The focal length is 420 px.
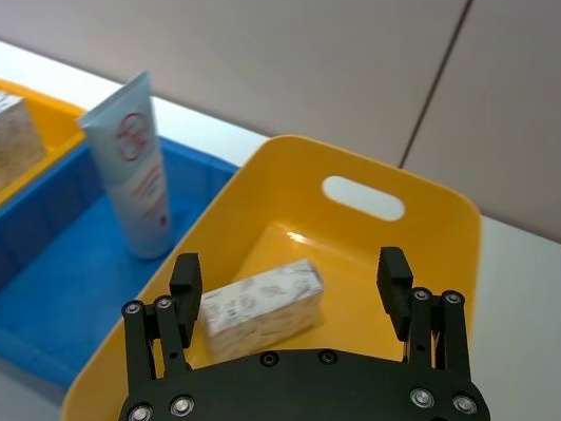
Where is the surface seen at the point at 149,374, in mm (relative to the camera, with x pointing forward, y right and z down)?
(127, -41, 51)

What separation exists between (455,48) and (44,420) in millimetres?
460

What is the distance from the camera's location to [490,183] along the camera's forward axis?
0.45m

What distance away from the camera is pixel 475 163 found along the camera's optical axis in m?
0.44

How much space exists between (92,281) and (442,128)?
0.38 meters

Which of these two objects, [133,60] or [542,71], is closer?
[542,71]

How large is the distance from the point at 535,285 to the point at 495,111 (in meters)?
0.18

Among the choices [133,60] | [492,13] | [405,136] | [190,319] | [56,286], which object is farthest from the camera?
[133,60]

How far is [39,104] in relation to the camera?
44.3 cm

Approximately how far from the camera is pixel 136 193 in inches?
13.14

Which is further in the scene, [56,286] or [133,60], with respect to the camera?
[133,60]

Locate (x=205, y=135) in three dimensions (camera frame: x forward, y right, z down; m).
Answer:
(0.546, -0.099, -0.098)

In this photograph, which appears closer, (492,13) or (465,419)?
(465,419)

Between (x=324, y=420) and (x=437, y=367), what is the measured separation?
0.06 meters

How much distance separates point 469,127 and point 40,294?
436 millimetres

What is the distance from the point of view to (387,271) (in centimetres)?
16.8

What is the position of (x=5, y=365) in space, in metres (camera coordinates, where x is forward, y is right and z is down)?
(0.330, -0.224, 0.127)

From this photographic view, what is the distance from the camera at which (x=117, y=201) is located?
333mm

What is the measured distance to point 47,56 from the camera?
0.63 m

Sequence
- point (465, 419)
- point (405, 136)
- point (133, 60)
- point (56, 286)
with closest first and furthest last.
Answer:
1. point (465, 419)
2. point (56, 286)
3. point (405, 136)
4. point (133, 60)

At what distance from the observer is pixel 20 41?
2.089 ft

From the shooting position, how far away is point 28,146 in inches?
15.90

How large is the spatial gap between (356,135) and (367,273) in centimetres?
16.3
